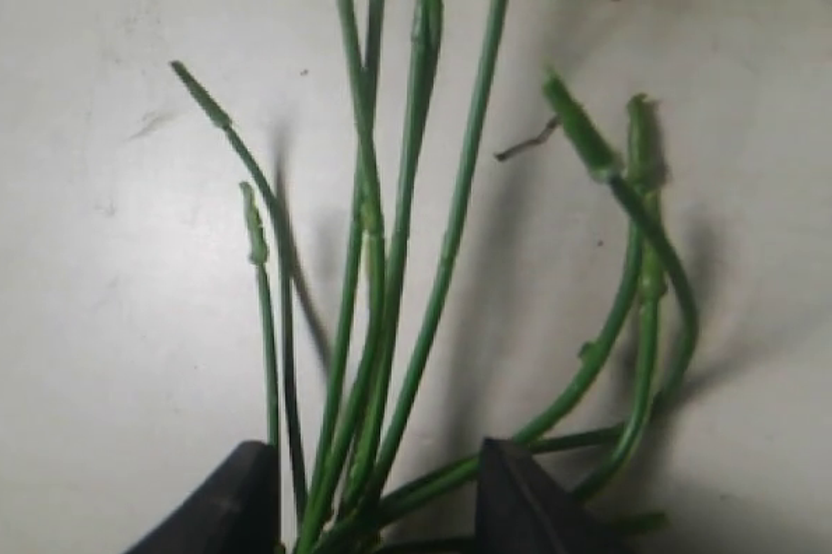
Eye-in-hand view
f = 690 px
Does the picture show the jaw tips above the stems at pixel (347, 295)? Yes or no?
no
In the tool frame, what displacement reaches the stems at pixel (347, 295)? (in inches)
left by 0.3 in; up by 0.8 in; forward by 1.7 in
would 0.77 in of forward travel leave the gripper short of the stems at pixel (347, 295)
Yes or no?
yes
